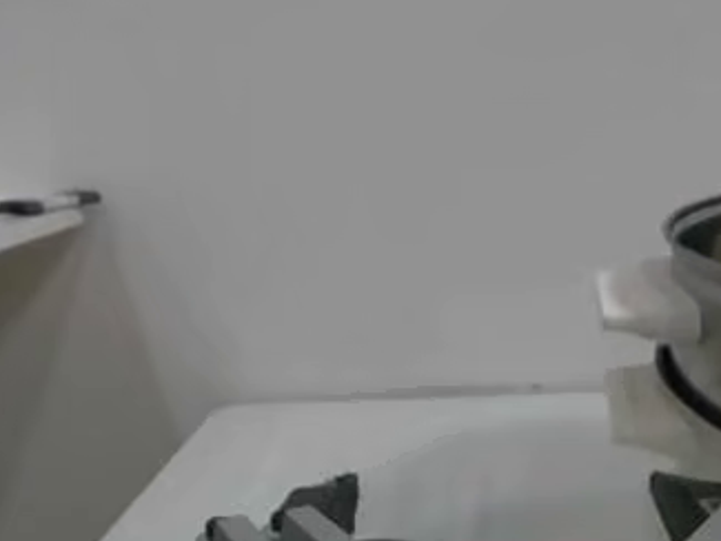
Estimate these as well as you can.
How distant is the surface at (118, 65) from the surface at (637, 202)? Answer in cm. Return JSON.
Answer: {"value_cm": 48.1}
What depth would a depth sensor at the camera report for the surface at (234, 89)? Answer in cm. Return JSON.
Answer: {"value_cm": 68.3}
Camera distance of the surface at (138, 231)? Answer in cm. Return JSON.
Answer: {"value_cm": 73.1}
